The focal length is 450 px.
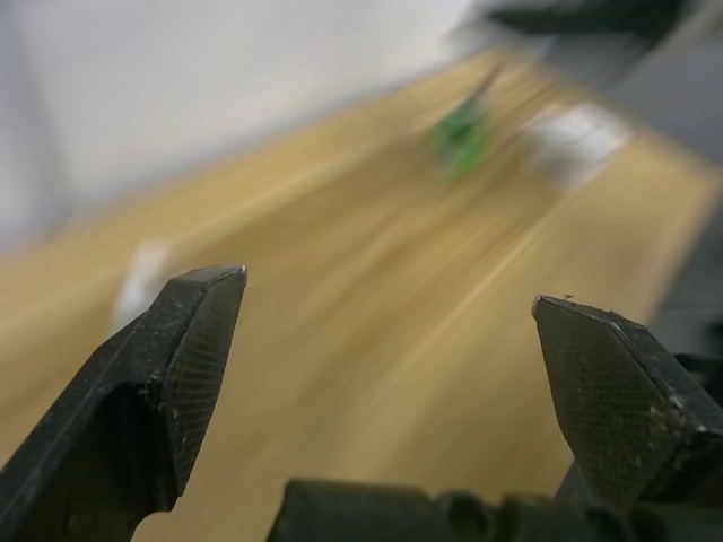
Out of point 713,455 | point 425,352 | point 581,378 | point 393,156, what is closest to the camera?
point 713,455

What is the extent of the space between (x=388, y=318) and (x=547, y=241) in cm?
14.8

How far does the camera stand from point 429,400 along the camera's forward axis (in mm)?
246

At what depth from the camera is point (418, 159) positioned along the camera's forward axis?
365 millimetres

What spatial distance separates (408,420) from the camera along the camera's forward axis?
0.780 ft

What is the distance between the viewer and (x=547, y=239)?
1.101ft

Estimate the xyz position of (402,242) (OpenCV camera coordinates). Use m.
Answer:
(0.030, -0.020, 0.313)

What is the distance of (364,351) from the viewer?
260 millimetres

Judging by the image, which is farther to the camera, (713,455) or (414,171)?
(414,171)

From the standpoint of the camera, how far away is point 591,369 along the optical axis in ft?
0.27

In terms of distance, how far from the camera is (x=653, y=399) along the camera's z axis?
0.218 feet

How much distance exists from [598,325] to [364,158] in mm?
296

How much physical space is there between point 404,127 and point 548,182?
5.16 inches

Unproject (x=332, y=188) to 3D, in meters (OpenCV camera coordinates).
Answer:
(-0.020, -0.062, 0.334)

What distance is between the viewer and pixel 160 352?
0.06m

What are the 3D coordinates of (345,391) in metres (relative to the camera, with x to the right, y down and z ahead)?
(-0.008, 0.066, 0.243)

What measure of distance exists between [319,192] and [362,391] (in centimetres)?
15.3

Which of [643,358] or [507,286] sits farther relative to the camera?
[507,286]

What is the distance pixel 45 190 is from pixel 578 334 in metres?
0.30

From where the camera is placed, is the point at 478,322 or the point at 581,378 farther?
the point at 478,322

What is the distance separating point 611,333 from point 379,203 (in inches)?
10.31

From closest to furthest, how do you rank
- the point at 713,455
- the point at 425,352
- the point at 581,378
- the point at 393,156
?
the point at 713,455, the point at 581,378, the point at 425,352, the point at 393,156

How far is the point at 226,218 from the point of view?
30.3 cm
